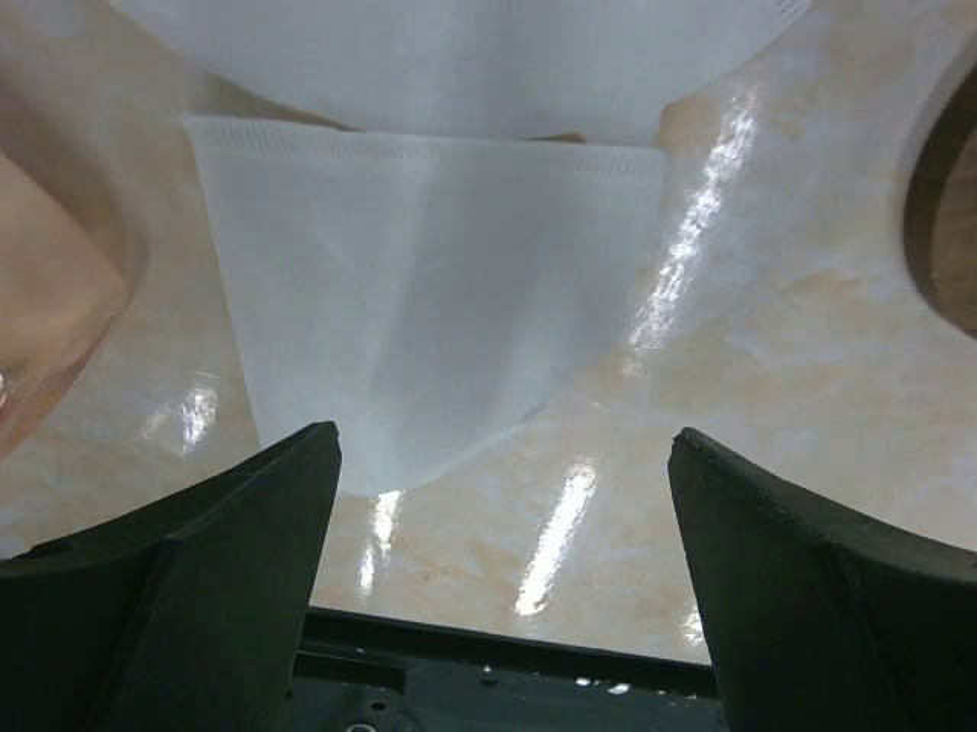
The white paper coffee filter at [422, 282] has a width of 115 mm.
